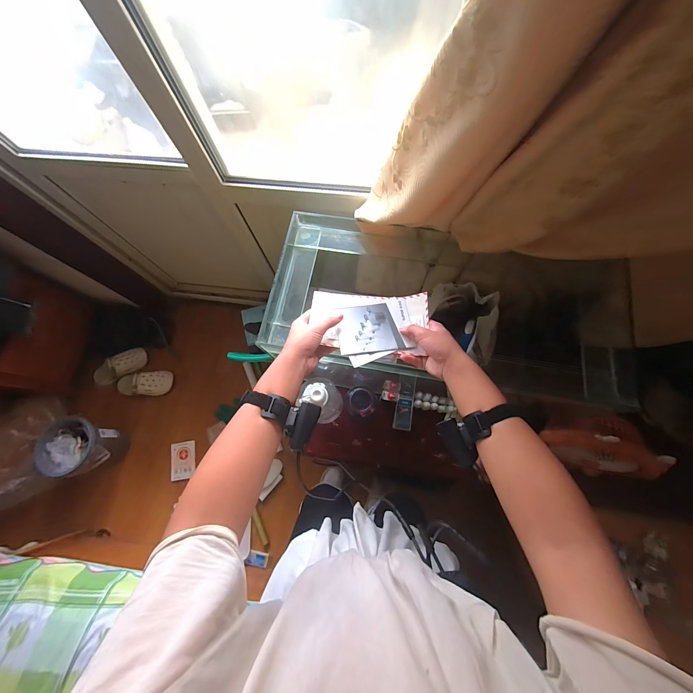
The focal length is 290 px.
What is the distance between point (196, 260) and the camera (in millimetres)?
1365

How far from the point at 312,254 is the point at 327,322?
29.0 centimetres

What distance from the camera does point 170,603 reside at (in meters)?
0.242

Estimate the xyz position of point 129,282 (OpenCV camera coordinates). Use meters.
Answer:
(-1.129, -0.334, 1.528)

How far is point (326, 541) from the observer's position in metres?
0.560

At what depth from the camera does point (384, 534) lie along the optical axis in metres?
0.558

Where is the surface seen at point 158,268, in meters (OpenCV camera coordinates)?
(-0.902, -0.372, 1.412)

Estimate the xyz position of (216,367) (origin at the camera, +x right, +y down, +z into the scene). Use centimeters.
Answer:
(-70.1, 11.3, 158.7)

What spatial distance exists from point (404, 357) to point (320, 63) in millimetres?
2083

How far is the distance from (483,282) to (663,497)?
0.843 m

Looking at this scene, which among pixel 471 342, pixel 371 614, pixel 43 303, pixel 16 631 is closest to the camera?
pixel 371 614

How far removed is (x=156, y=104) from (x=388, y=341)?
673mm

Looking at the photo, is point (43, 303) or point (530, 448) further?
point (43, 303)

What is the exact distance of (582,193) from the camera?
17.23 inches

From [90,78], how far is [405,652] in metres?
2.601

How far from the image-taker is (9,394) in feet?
4.307

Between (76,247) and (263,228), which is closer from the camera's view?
(263,228)

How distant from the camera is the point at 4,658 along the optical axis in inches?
33.60

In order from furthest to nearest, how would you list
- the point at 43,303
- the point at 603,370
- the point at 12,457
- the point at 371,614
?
the point at 12,457
the point at 43,303
the point at 603,370
the point at 371,614

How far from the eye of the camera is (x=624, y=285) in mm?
624

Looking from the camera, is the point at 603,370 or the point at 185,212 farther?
the point at 185,212

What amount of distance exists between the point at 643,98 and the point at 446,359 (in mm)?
352

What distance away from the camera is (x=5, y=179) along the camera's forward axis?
95.3cm
